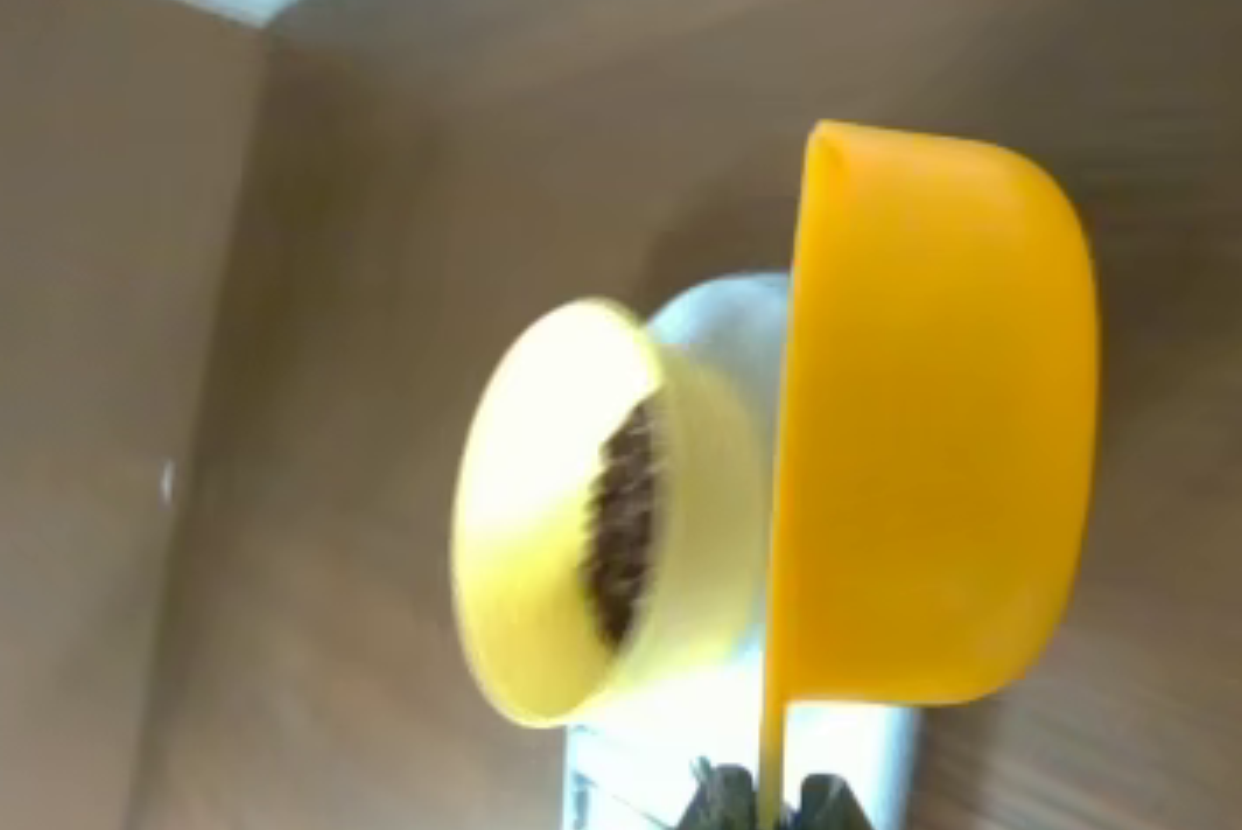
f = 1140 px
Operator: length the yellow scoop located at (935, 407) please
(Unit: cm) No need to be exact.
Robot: Roughly 6cm.
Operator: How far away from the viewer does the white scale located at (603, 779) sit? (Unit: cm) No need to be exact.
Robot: Looks like 40cm.
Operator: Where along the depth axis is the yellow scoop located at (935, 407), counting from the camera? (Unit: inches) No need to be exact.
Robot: 4in.
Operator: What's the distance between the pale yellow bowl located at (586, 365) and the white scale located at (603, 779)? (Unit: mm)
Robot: My estimate is 149mm.
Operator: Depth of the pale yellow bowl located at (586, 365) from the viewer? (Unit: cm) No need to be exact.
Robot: Roughly 36cm from the viewpoint.
